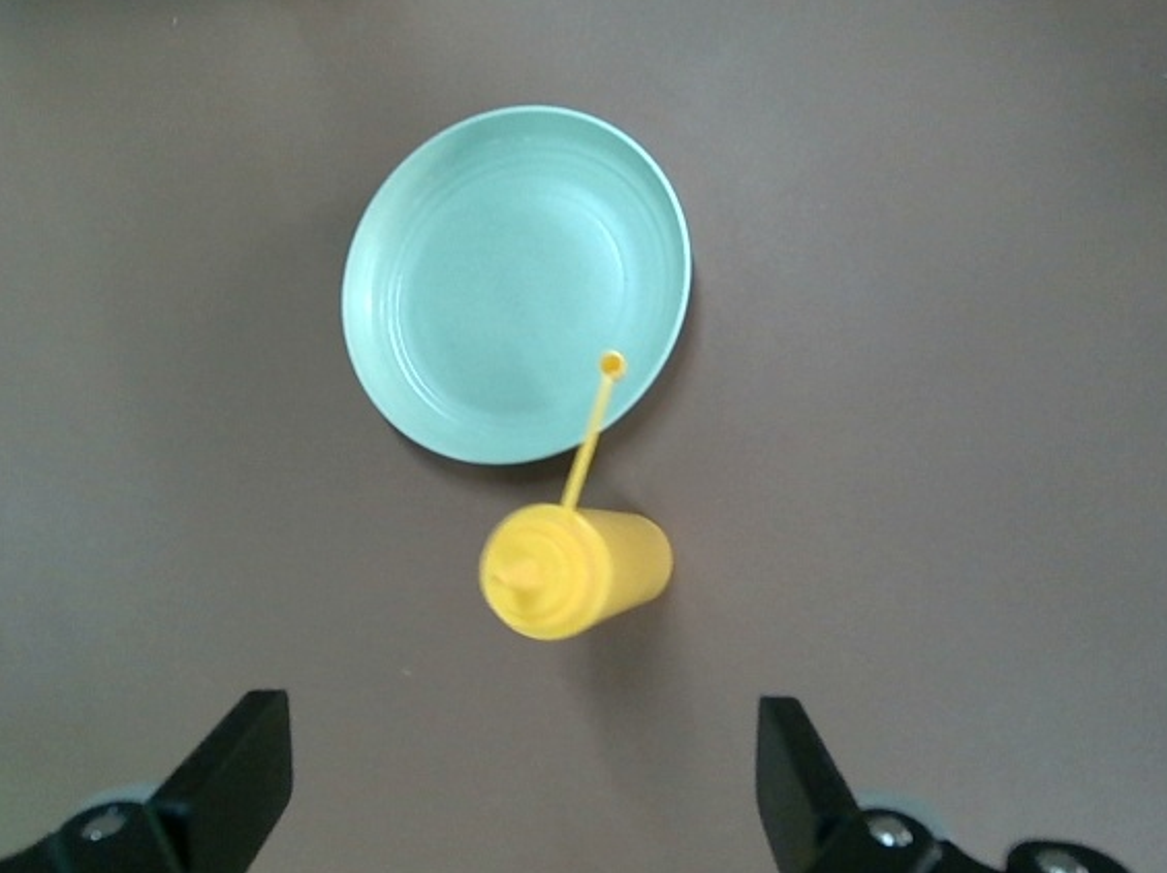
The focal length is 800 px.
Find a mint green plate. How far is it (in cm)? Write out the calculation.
Pixel: (515, 281)
Edge pixels: (360, 378), (673, 190)
Size in the image = √((673 - 360)² + (378 - 190)²) = 365 px
True size ≈ 19.9 cm
Depth = focal length × true size / size in the image = 800 × 19.9 / 365 = 43.6 cm
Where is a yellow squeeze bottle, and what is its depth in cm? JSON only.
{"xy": [573, 572], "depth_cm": 27.1}
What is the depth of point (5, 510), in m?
0.53
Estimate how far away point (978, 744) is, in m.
0.36
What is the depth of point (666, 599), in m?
0.41
